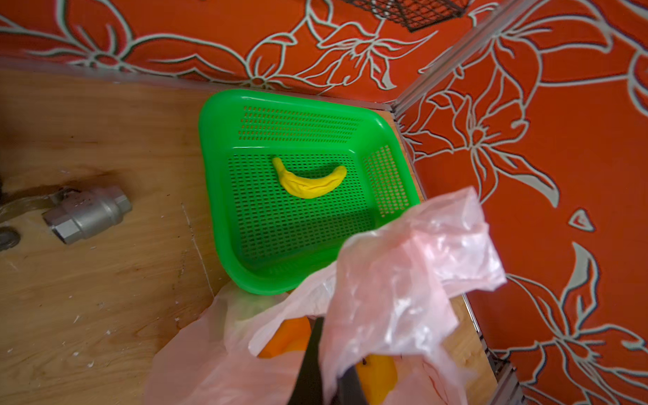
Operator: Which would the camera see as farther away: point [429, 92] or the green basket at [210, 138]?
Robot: Probably point [429, 92].
